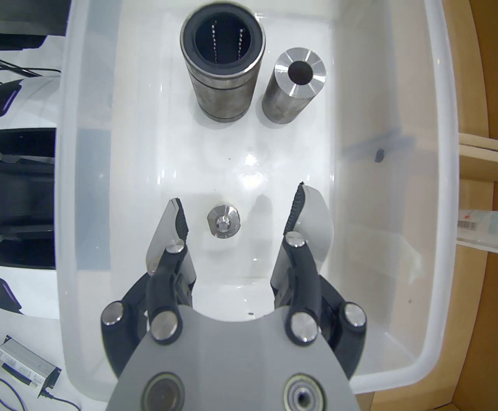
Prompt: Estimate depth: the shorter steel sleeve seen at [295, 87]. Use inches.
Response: Around 5.1 inches.

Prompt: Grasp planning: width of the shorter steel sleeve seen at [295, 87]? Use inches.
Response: Around 1.4 inches.

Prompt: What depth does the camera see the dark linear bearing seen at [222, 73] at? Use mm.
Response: Around 107 millimetres.

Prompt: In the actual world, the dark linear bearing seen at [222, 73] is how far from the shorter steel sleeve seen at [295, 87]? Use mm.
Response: Around 54 millimetres.

